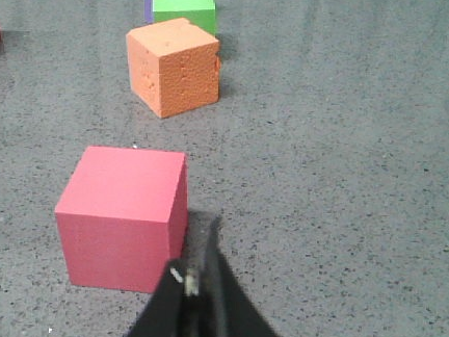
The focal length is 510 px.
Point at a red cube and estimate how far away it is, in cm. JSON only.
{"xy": [122, 207], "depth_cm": 27.1}
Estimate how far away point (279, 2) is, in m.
0.66
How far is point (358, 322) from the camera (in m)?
0.28
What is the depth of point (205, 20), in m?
0.50
